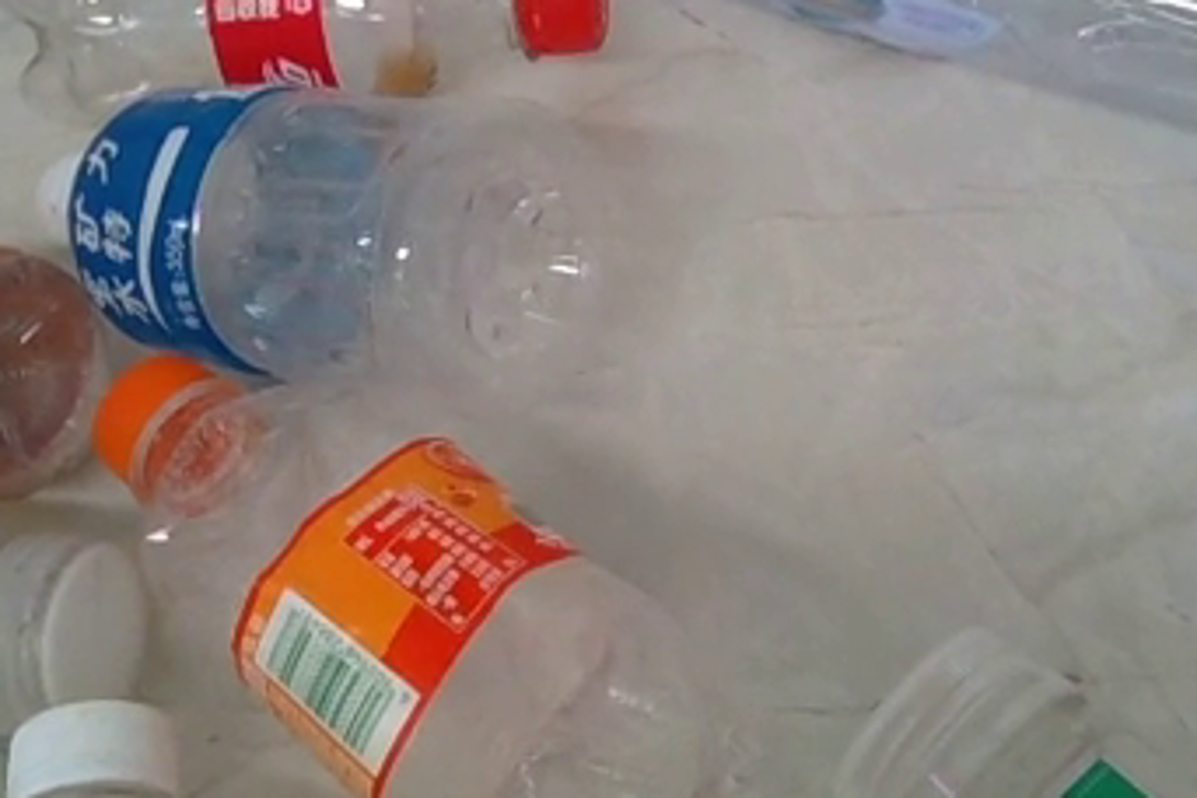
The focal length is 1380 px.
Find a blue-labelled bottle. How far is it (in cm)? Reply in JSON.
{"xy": [267, 229], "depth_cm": 28.6}
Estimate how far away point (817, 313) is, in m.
0.31
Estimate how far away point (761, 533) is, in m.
0.28
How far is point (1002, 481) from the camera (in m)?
0.28
